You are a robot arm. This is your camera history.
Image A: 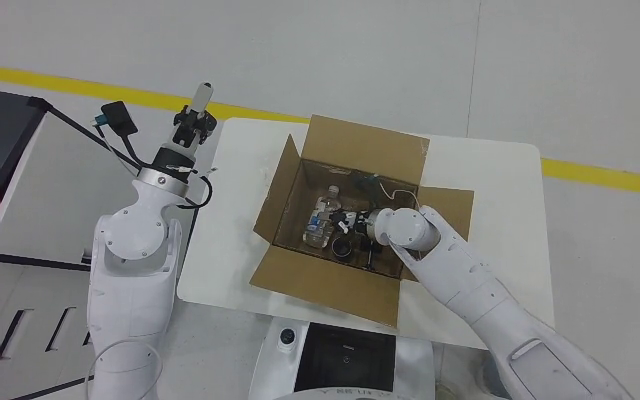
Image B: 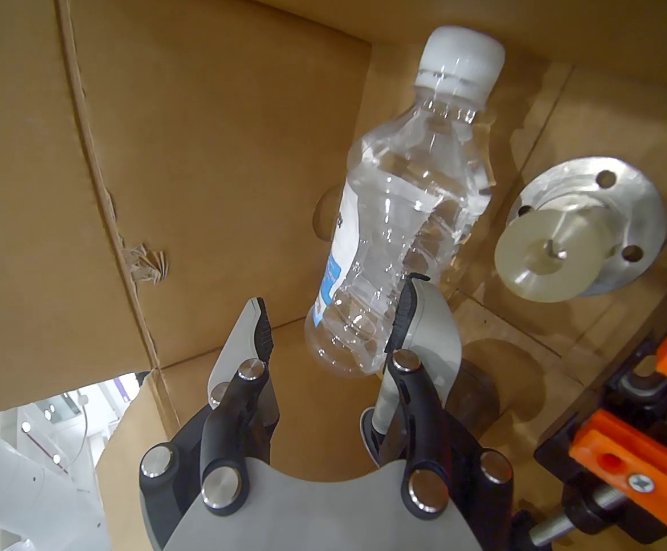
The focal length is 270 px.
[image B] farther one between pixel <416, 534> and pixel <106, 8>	Pixel <106, 8>.
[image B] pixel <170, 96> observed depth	0.147 m.
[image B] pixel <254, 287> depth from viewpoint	0.237 m.
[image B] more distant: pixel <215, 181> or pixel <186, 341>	Pixel <186, 341>.
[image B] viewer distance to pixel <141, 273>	0.181 m.
